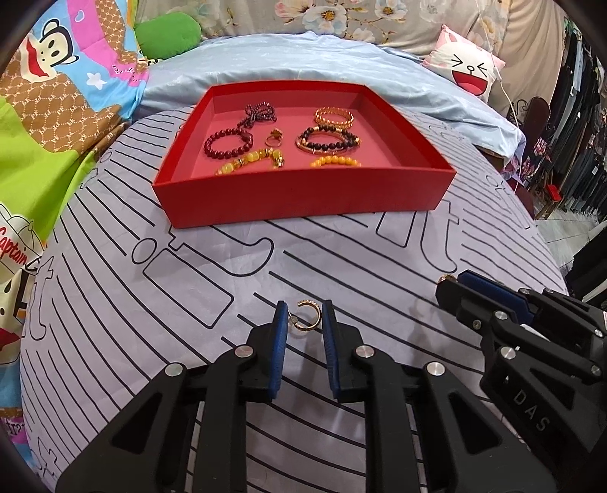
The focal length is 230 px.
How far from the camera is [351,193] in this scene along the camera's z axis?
0.557 ft

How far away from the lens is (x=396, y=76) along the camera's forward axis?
468mm

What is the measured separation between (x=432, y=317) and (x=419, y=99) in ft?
1.758

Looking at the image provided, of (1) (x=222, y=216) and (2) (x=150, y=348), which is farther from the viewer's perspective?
(1) (x=222, y=216)

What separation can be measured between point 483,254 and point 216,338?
24.1 cm

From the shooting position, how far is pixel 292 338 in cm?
13.4

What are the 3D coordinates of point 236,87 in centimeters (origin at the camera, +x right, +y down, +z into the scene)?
(-10.0, -23.4, 27.5)

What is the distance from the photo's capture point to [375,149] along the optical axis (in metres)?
0.257

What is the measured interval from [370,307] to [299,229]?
0.079 metres

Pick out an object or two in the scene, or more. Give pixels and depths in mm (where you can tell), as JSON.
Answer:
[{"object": "small ring", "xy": [274, 137]}, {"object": "dark red bead bracelet", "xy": [227, 142]}, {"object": "gold hoop earring", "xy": [306, 317]}, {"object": "red tray", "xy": [303, 197], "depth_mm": 166}, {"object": "gold bangle", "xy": [334, 116]}, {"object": "light blue blanket", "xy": [303, 56], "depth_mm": 483}]

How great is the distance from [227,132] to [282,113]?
94 mm

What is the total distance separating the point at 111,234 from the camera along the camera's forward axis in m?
0.165

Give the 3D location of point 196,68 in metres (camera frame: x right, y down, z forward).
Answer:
(-0.260, -0.432, 0.397)

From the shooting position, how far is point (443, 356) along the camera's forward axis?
0.128 metres

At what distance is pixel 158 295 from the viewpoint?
14.0cm

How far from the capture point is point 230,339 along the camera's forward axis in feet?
0.428

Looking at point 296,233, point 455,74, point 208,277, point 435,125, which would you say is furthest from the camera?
point 455,74

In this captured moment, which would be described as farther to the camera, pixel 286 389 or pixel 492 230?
pixel 492 230
